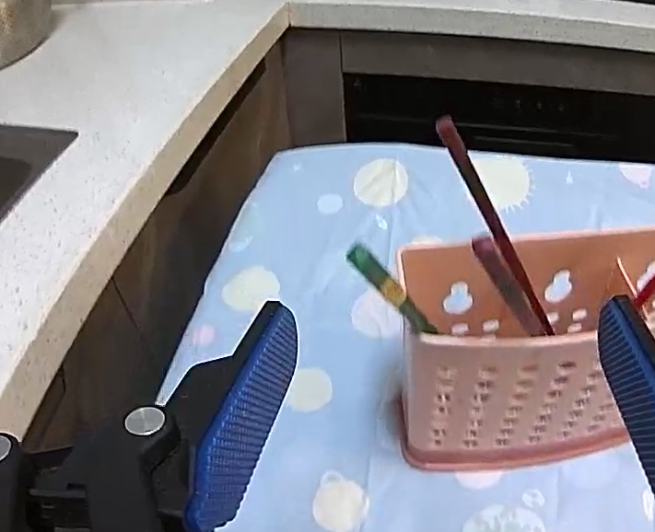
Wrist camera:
<question>how about the dotted tablecloth located at (351, 526), is it farther than 60 centimetres from the camera
Return a boolean.</question>
<answer>false</answer>
<question>distance from camera to the pink perforated utensil basket located at (540, 369) (cm)? No need to be exact.</question>
<answer>approx. 25 centimetres</answer>
<question>Depth to the surface at (434, 29), please. I need it in cm. No need to be exact.</question>
<answer>approx. 75 centimetres</answer>
